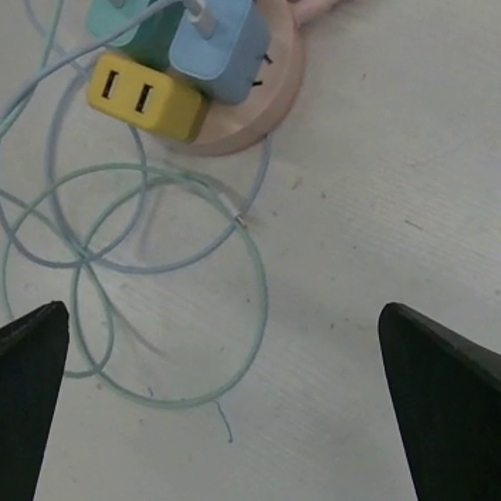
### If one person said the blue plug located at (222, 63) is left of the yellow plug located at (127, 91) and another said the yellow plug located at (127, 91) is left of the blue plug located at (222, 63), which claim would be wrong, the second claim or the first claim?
the first claim

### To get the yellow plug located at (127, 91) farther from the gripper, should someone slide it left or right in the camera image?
left

